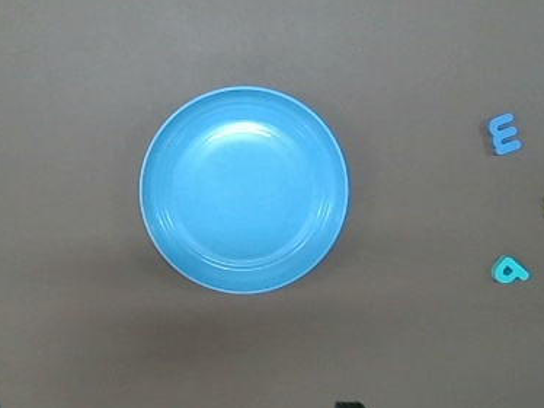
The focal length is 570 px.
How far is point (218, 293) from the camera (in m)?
0.574
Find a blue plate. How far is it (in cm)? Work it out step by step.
Position in the image: (245, 188)
Opposite edges: (243, 86), (243, 292)
Span in pixels = 292 - 86 = 206 px
Real span ≈ 19.6 cm
Depth = focal length × real span / span in pixels = 570 × 19.6 / 206 = 54.2 cm
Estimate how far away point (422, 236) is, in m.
0.562
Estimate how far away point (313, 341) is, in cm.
57.9
